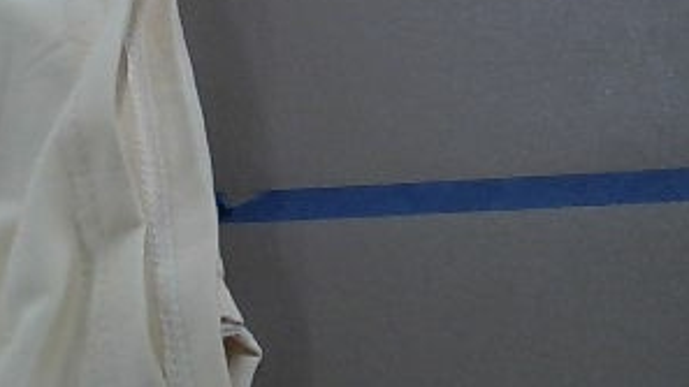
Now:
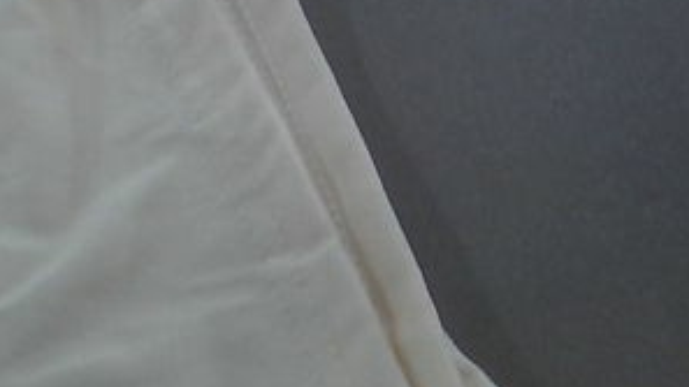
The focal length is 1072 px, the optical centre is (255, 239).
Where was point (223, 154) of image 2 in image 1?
out of view
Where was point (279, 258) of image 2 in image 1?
out of view
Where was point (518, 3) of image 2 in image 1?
out of view
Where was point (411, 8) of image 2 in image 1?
out of view
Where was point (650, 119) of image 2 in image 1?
out of view
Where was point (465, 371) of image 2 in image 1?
out of view
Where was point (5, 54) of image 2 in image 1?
out of view
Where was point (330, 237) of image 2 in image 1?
out of view
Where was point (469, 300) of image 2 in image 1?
out of view
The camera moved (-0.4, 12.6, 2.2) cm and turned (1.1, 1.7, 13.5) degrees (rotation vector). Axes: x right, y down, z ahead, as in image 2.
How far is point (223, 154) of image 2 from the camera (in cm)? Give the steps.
In image 1: out of view, so can't triangulate
Estimated depth ≈ 25.2 cm
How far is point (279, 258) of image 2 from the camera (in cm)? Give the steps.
In image 1: out of view, so can't triangulate
Estimated depth ≈ 24.1 cm
